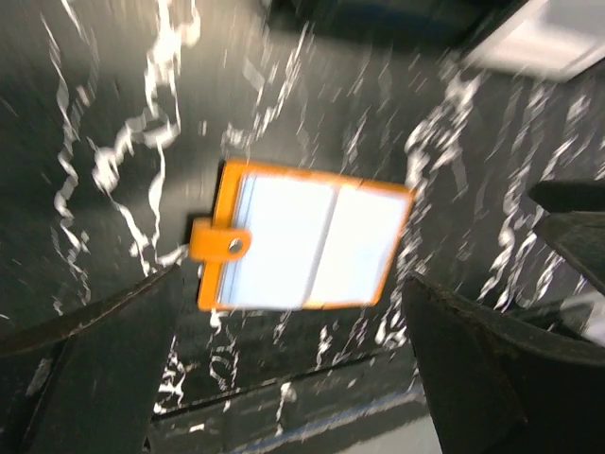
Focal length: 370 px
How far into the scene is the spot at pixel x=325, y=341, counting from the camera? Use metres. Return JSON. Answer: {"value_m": 0.322}
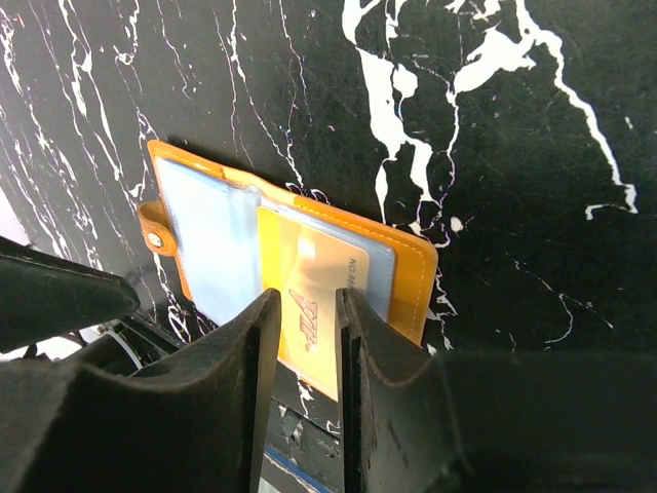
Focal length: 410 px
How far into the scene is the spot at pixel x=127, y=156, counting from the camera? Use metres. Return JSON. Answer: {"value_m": 0.237}
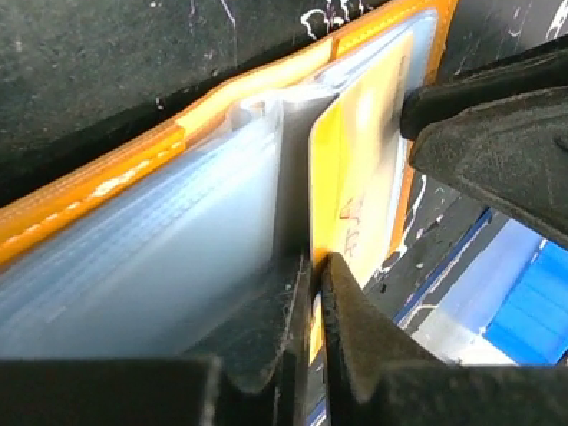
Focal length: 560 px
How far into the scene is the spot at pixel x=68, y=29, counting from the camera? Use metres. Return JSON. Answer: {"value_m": 0.074}
